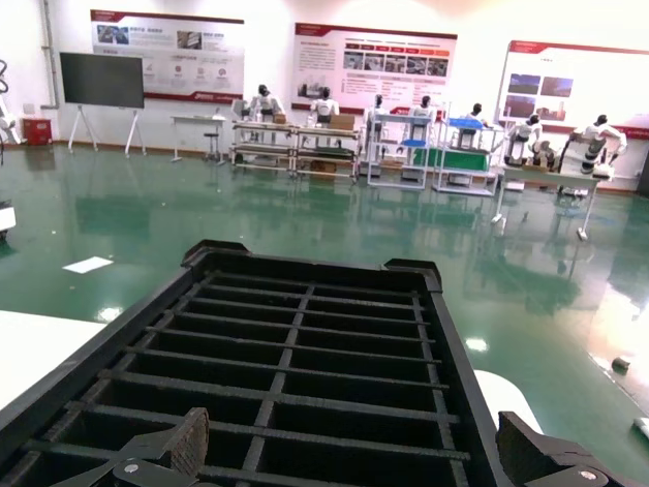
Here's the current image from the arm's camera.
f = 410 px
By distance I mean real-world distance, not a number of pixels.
Tell me how far it is between pixel [314, 92] and pixel [84, 467].
6.71 meters.
I'd like the distance from the camera to pixel [640, 444].
1.56 meters.
How far back from the lens is pixel [314, 92]?
6.47 meters.
Depth of pixel [325, 267] from the viewer?
0.56 meters.
What's the depth to pixel [628, 227]?
4.88 meters.
